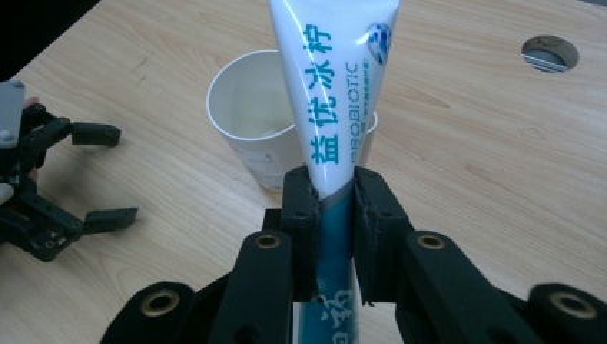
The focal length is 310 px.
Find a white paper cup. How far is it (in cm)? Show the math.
Position in the image: (249, 122)
Edges: (237, 60), (267, 188)
Apparent size = sqrt((267 - 237)^2 + (188 - 60)^2) = 131 px
Actual size: about 10.4 cm
Depth = focal length * actual size / apparent size = 310 * 10.4 / 131 = 24.6 cm
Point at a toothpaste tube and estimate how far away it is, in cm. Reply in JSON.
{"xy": [337, 79], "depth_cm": 8.8}
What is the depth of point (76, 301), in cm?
26.2
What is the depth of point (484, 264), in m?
0.23
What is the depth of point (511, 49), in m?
0.32
